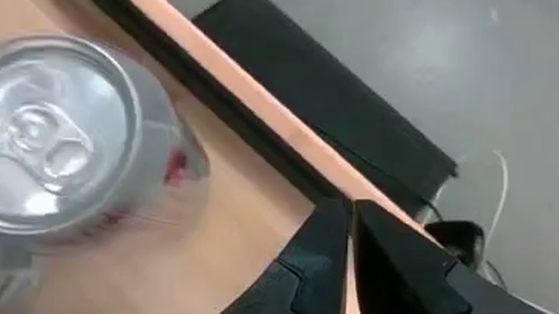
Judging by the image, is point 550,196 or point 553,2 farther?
point 553,2

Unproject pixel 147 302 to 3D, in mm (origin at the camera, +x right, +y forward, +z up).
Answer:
(-67, 260, -74)

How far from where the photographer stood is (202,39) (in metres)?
0.418

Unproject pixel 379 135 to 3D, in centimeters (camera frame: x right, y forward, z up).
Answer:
(15.7, 77.2, 3.4)

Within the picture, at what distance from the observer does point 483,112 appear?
1.300m

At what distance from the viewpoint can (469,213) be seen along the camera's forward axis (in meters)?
1.252

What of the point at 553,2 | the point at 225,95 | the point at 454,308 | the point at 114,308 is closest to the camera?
the point at 454,308

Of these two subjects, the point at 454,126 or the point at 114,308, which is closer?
the point at 114,308

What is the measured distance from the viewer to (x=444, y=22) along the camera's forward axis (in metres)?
1.345

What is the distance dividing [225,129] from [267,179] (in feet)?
0.176

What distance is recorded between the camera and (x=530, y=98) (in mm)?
1306

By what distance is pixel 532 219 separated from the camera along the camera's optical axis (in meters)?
1.248

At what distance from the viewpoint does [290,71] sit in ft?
2.568

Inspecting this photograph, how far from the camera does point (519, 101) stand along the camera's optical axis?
51.35 inches

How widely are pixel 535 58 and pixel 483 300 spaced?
146.6 centimetres

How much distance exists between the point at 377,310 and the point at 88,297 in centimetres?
20.9

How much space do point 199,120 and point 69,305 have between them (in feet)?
0.636

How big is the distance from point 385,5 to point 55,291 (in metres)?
1.270

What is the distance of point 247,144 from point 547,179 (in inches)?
44.52

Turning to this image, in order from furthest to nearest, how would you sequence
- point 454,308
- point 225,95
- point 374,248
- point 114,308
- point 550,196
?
point 550,196 > point 225,95 > point 114,308 > point 374,248 > point 454,308

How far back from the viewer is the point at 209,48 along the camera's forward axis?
41.5 cm

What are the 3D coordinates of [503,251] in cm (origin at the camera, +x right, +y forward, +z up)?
(56.9, 123.3, -24.1)

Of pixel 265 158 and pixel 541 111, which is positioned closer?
pixel 265 158
